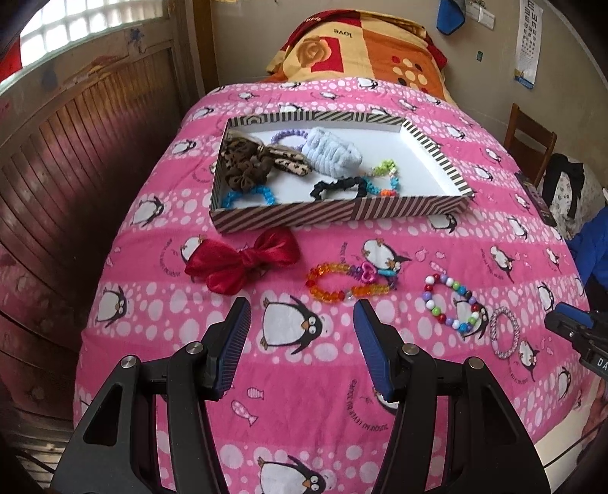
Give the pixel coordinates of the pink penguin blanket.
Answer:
[379,417]

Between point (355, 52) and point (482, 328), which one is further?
point (355, 52)

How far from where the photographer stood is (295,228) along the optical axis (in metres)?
0.252

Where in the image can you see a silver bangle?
[505, 333]

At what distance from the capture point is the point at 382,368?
7.1 cm

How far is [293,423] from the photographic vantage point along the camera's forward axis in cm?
14.4

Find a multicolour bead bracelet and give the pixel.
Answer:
(452,303)

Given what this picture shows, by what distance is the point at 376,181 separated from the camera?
30.0cm

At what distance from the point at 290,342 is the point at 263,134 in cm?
33.0

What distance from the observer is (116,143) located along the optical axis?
329 millimetres

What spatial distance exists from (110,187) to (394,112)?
2.010 feet

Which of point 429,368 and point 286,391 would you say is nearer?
point 429,368

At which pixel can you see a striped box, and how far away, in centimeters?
(289, 217), 23.5 centimeters

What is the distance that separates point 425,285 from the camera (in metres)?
0.211

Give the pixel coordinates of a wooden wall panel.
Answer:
(76, 170)

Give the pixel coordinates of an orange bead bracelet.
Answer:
(341,281)

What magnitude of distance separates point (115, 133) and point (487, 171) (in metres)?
0.770

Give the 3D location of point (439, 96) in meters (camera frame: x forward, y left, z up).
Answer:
(0.498, -0.413, 0.456)

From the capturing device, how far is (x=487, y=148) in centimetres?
39.9

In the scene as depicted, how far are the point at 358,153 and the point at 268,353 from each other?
0.802 feet

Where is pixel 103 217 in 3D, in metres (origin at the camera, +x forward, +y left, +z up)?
(0.324, 0.372, 0.060)

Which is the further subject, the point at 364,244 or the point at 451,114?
the point at 451,114

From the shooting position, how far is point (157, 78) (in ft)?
1.289
